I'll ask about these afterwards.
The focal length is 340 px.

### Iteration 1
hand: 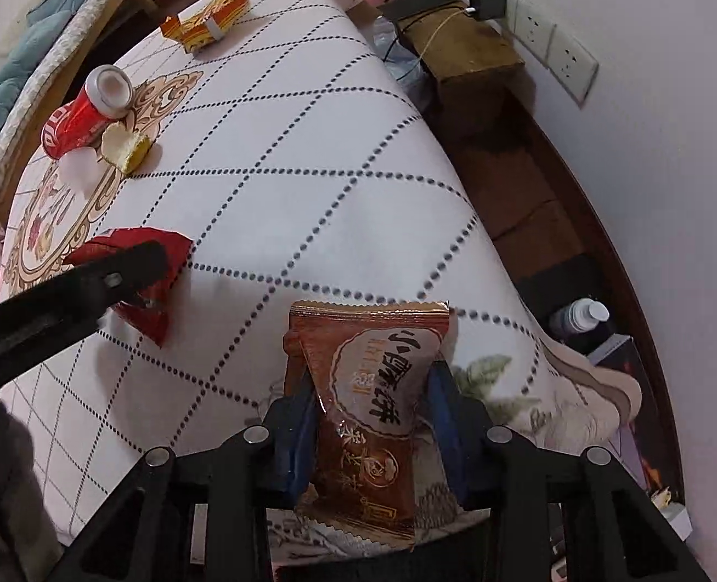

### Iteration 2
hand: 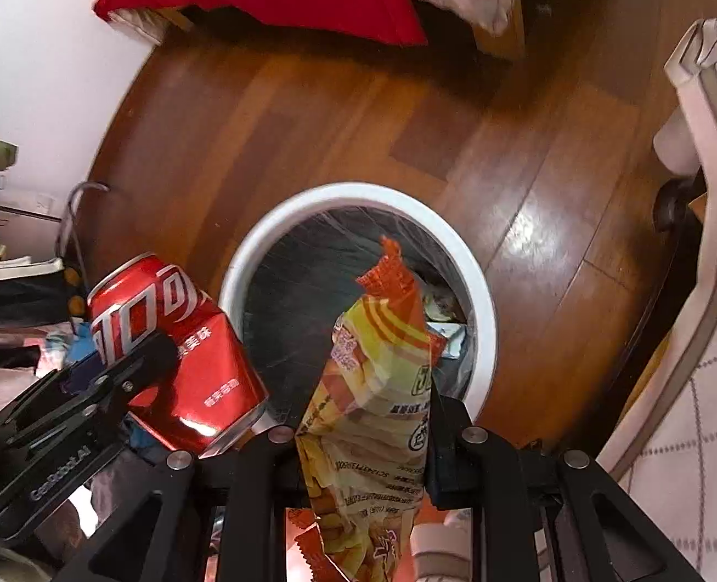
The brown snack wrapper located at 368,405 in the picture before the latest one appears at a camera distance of 97 millimetres.
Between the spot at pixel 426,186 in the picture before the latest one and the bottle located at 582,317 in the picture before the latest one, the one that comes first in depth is the spot at pixel 426,186 in the picture before the latest one.
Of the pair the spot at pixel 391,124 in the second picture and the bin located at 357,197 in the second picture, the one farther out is the spot at pixel 391,124 in the second picture.
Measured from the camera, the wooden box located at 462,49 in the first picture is 421 millimetres away.
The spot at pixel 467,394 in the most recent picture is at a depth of 214 millimetres.
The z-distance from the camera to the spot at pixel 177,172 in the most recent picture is 823 millimetres.
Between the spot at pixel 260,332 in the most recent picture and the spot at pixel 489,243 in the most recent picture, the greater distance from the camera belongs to the spot at pixel 489,243 in the most recent picture.
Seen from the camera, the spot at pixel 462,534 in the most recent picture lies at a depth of 216 millimetres.
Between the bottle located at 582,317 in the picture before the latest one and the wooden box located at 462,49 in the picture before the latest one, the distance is 444 millimetres.
